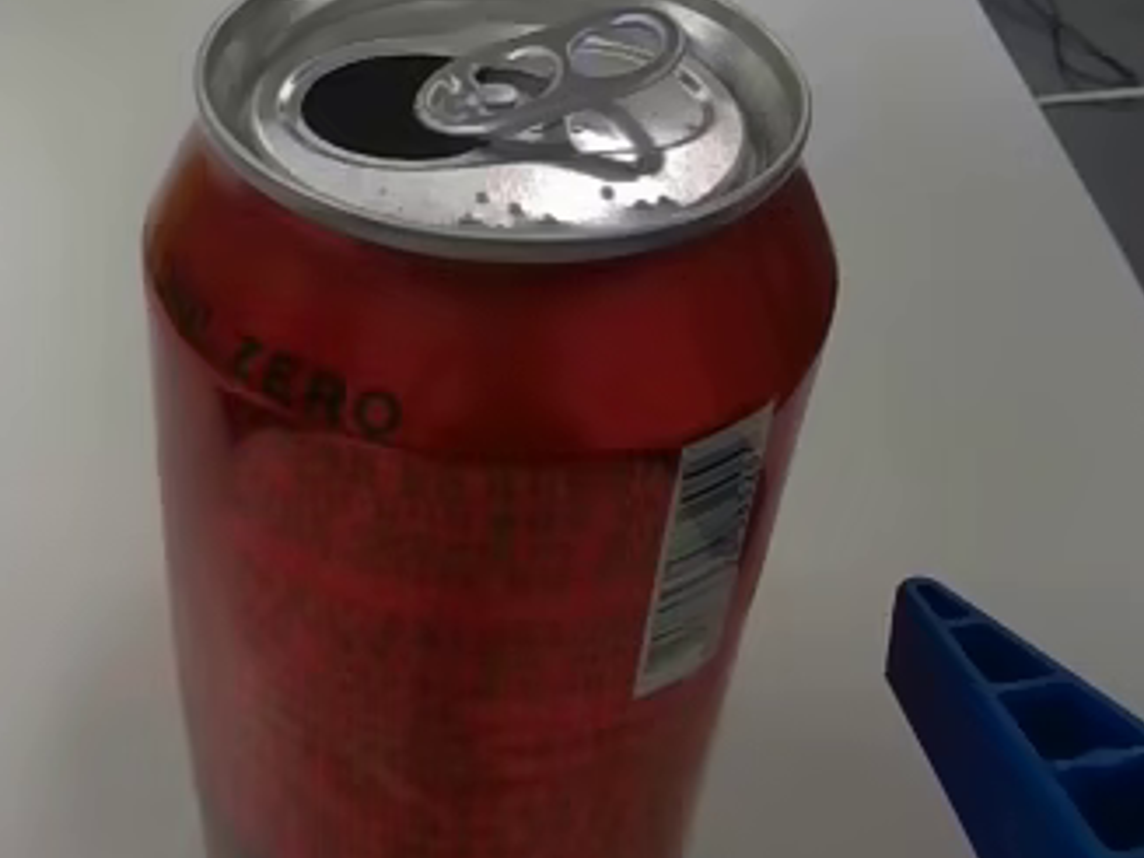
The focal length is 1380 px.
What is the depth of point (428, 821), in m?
0.141
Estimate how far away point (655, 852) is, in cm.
15.8
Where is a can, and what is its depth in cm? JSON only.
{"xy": [481, 376], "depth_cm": 11.2}
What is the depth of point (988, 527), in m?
0.249
